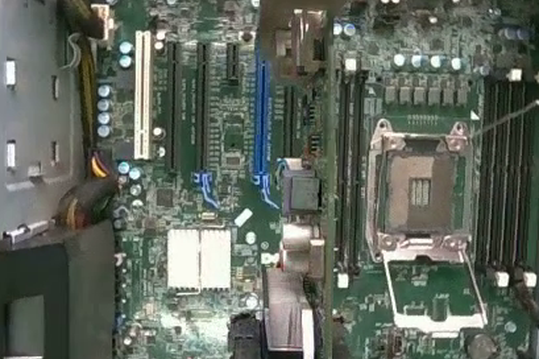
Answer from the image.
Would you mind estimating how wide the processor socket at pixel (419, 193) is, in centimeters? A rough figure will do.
Probably around 8 cm.
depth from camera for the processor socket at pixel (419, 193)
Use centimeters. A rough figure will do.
Approximately 37 cm.
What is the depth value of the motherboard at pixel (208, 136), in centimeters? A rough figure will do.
37 cm, roughly.
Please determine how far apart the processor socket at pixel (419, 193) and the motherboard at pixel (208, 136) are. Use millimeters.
Straight line: 157 mm.
